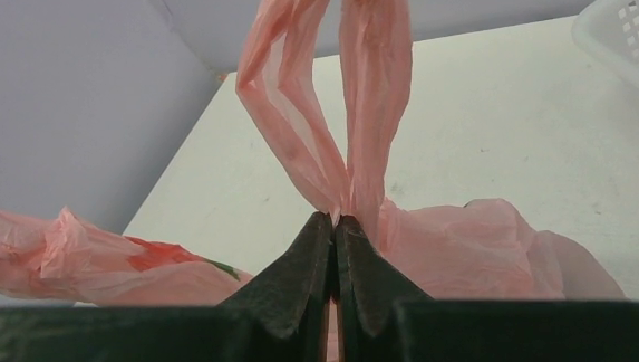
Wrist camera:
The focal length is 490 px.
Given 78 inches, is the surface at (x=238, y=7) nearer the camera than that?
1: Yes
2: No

1: Yes

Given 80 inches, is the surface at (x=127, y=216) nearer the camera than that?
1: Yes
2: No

1: Yes

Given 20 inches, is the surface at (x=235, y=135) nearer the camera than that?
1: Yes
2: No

2: No

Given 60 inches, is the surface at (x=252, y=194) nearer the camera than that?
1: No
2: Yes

2: Yes

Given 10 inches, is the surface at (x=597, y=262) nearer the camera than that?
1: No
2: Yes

1: No

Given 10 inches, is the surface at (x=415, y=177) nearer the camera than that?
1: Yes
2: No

2: No

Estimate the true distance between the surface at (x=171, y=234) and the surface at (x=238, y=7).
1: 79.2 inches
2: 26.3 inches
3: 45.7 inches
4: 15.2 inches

4: 15.2 inches

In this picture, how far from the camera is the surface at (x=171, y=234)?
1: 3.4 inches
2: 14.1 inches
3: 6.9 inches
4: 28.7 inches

4: 28.7 inches

